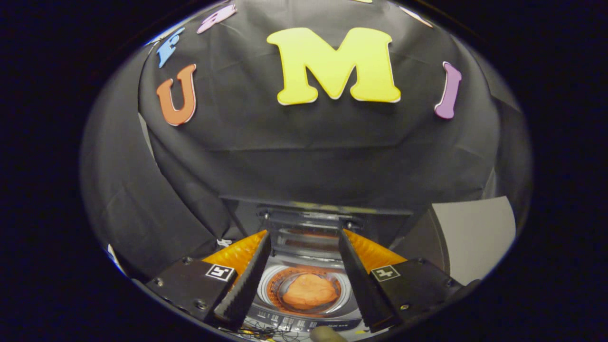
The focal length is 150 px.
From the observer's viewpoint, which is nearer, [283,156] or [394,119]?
[394,119]

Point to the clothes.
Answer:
[309,290]

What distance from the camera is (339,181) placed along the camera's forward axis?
627mm

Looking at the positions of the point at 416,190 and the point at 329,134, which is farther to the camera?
the point at 416,190

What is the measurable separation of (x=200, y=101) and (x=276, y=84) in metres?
0.327

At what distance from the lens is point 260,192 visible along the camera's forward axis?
72.2 cm

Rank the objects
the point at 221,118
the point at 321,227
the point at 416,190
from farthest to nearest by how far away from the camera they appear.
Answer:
the point at 416,190, the point at 221,118, the point at 321,227

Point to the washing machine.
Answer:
(304, 317)

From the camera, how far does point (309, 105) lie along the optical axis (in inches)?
16.64

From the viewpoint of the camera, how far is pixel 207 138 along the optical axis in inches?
20.89

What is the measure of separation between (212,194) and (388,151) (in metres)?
0.959

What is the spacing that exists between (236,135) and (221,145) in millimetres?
100

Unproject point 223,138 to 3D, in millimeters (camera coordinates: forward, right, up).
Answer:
(528, -336, 159)

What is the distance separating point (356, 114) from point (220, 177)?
68.7cm

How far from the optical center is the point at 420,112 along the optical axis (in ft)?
1.292

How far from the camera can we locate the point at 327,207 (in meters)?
0.256

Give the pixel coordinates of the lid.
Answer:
(309, 232)

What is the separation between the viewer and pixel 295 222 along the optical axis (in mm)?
266

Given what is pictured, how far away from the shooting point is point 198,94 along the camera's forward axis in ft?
1.283

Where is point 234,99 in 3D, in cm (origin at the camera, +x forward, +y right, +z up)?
(41.8, -24.9, 28.6)
